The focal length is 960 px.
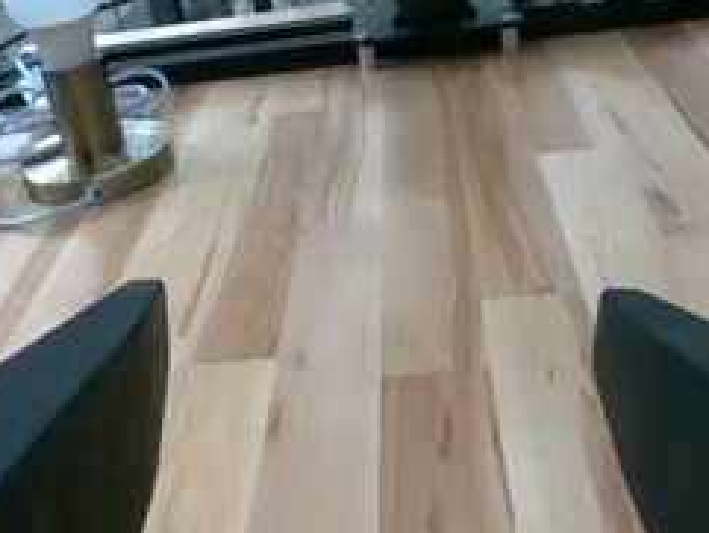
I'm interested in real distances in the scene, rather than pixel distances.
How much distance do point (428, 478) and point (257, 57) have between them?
481 millimetres

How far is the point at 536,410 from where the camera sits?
361 millimetres

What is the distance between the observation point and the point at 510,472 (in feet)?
1.103

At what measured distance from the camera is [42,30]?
0.546 metres

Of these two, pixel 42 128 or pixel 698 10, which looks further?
pixel 698 10

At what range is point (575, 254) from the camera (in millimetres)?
450

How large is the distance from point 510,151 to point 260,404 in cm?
24.6

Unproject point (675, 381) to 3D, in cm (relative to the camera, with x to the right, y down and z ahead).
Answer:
(3.0, 1.1, 9.3)

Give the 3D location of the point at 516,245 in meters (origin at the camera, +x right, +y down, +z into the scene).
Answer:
(0.076, -0.011, 0.463)

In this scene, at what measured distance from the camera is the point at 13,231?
1.823ft

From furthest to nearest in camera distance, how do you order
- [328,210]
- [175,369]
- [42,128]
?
[42,128]
[328,210]
[175,369]

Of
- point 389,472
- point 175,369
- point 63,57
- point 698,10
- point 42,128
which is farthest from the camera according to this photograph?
point 698,10

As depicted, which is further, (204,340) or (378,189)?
(378,189)

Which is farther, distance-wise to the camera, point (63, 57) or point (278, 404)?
point (63, 57)

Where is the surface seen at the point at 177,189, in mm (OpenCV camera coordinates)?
(-108, -47, 573)

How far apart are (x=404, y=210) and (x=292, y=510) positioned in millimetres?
214

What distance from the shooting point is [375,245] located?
482 mm

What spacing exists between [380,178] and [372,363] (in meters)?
0.175

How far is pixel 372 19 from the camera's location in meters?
0.735

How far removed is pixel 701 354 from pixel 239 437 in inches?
11.63

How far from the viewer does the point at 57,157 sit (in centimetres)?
60.2

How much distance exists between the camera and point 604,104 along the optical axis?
592mm

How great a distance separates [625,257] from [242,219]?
206 millimetres
